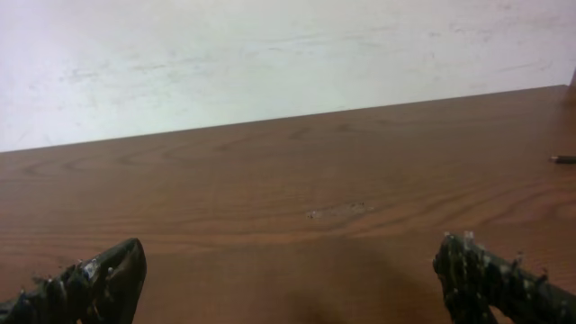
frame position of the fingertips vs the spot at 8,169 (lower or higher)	Lower.
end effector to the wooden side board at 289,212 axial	228 mm.
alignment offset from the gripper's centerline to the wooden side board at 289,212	Right 3 mm, down 136 mm.
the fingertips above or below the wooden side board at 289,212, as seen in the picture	Below.
